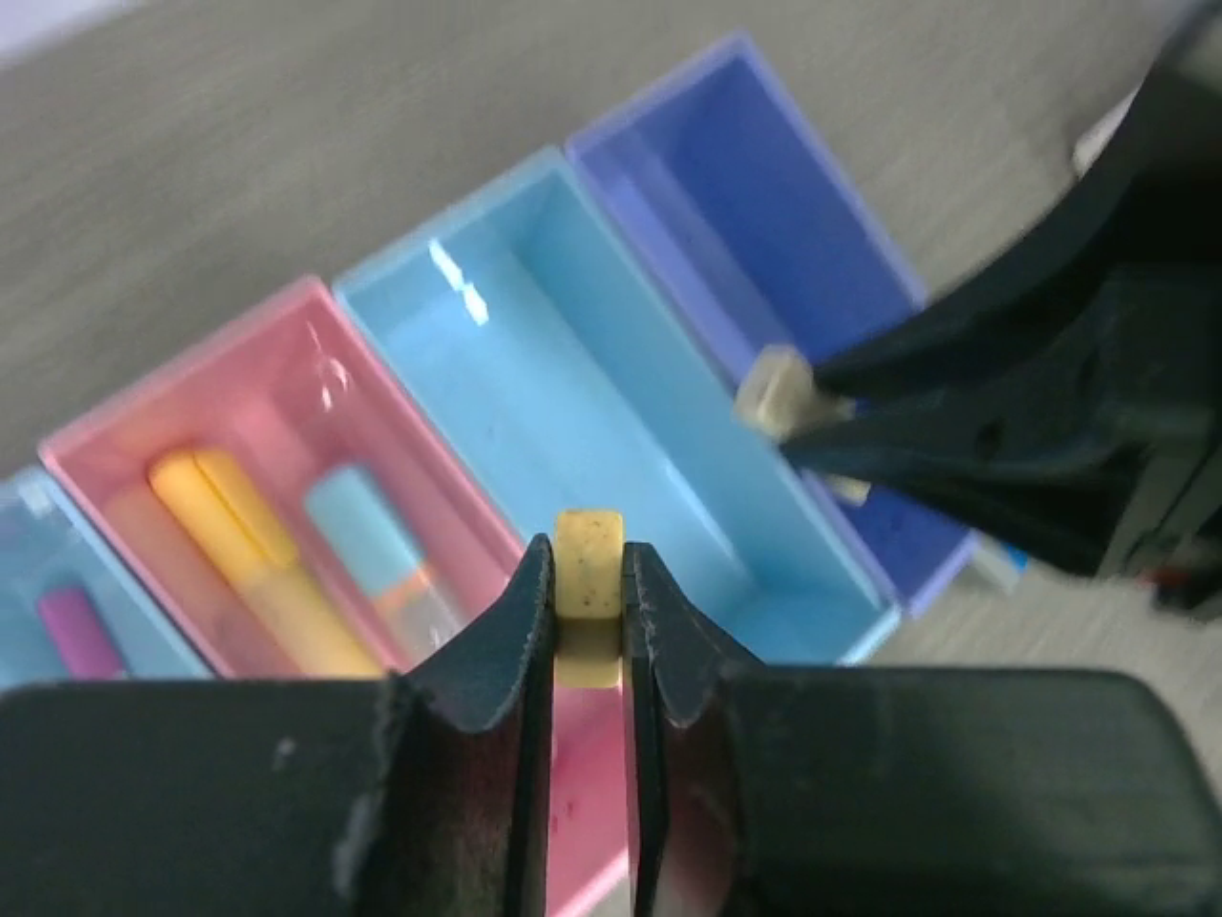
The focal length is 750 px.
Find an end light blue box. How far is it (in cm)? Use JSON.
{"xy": [510, 314], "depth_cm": 27.0}
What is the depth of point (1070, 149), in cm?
35.8
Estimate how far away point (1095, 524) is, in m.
0.148
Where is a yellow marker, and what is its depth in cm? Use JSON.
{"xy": [205, 488], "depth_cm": 21.2}
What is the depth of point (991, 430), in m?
0.135
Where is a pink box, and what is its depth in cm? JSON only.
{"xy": [287, 390], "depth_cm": 24.1}
